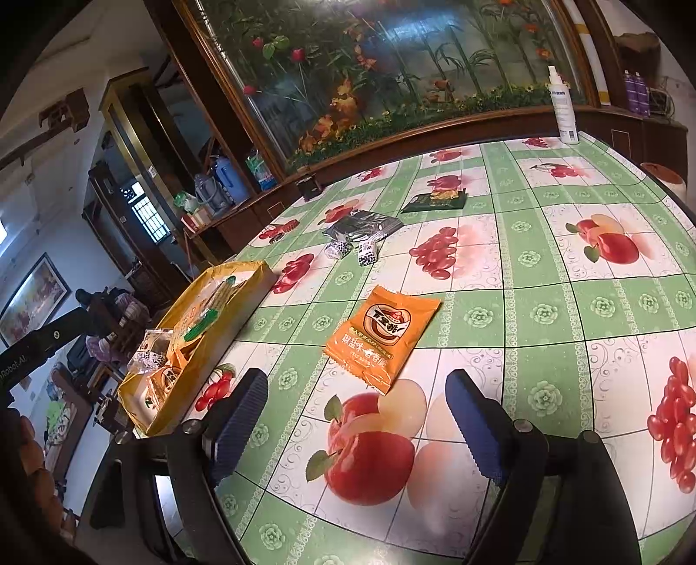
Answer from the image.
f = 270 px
Operator: Say the depth of the surface at (304, 157). I need it in mm. Leave out the unit.
Robot: 1373
Operator: Does the surface at (215, 230) fall at a range of less than 1300 mm from the camera?
Robot: no
Operator: Which of the surface at (193, 309) and the surface at (296, 352) is at the greater distance from the camera?
Robot: surface at (193, 309)
